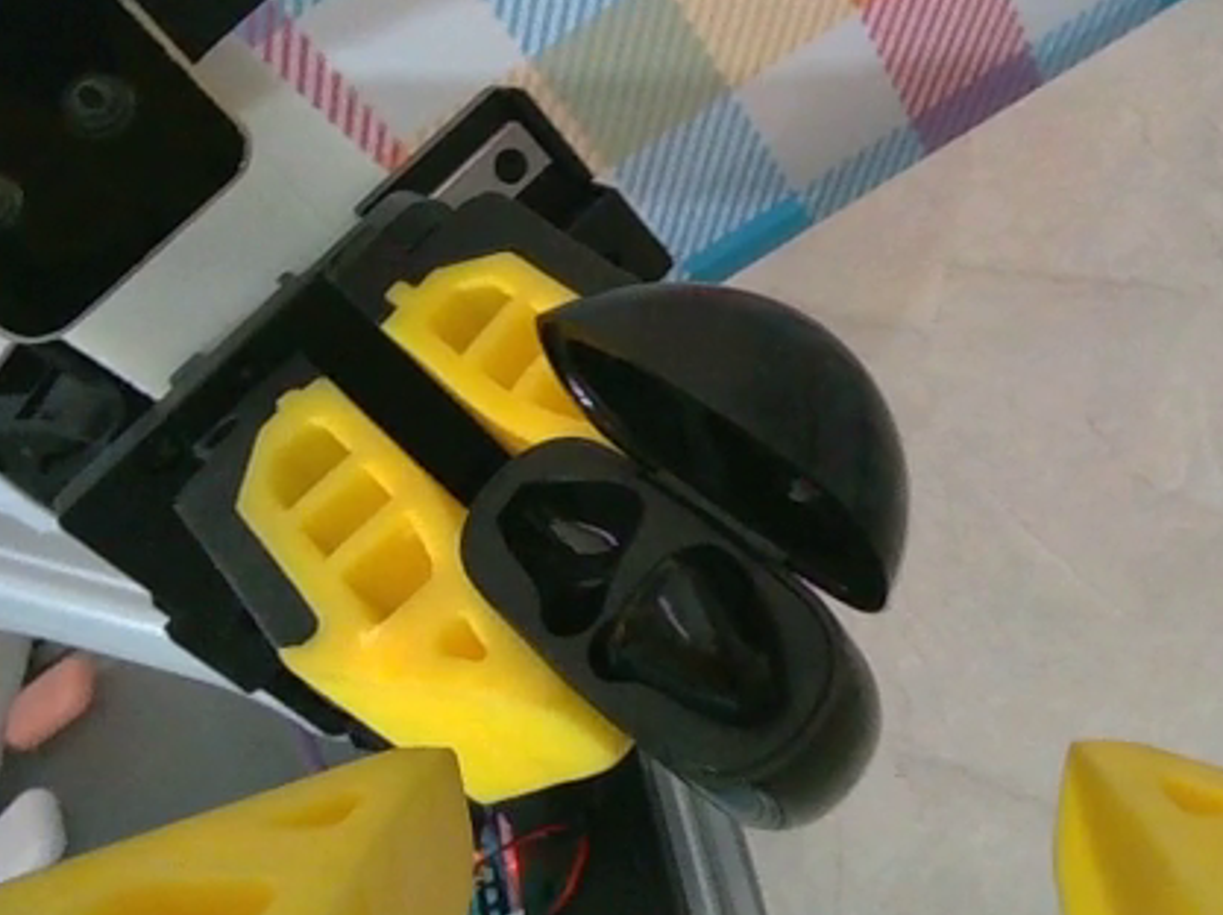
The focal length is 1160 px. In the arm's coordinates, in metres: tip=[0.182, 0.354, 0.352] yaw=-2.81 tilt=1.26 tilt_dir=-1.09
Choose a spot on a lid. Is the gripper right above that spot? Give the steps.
Lid: at (717, 388)
Going straight down, the gripper lands at: (795, 838)
Gap right in the image ≈ 0.005 m, ignoring height (the point only appears left of the landing spot because of the viewpoint)
Gap up in the image ≈ 0.029 m
Image right, in the arm's axes = (cos(yaw), sin(yaw)) = (cos(-2.81), sin(-2.81)) = (-0.946, -0.326)
Image up, in the arm's axes = (-sin(yaw), cos(yaw)) = (0.326, -0.946)
Move = gap right × image right + gap up × image up = 0.005 × (-0.946, -0.326) + 0.029 × (0.326, -0.946) = (0.005, -0.029) m
Goal = tip + move = (0.182, 0.354) + (0.005, -0.029) = (0.187, 0.325) m
Distance to move = √(0.005² + (-0.029)²) = 0.029 m
Lined up (within 0.02 m)? 0.029 ≥ 0.02, so no
